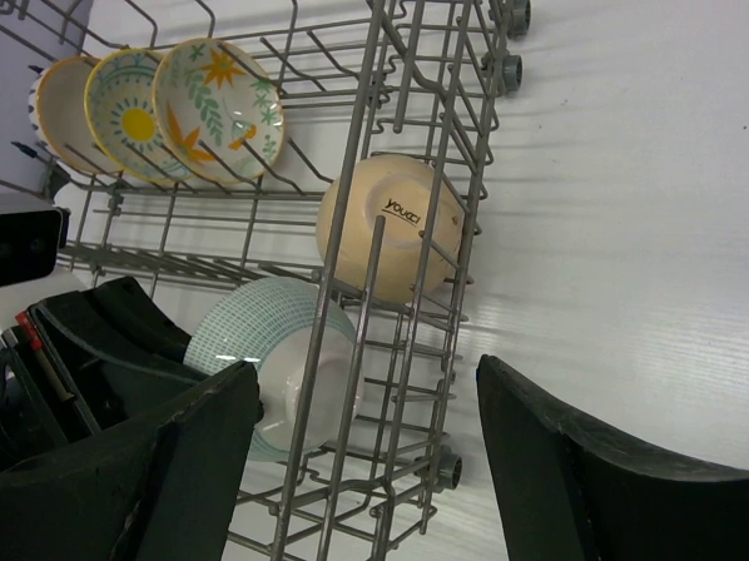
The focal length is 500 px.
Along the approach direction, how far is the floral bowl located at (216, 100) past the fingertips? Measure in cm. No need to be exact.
Close to 36 cm.
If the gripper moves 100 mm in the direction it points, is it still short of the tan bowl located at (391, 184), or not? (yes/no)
yes
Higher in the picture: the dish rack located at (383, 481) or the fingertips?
The fingertips are higher in the picture.
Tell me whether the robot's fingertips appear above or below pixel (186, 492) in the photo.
In the photo, the robot's fingertips are above pixel (186, 492).
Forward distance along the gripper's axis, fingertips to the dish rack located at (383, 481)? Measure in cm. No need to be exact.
1 cm.
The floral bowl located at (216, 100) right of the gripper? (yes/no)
no
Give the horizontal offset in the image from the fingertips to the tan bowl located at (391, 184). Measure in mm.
11 mm right or so.
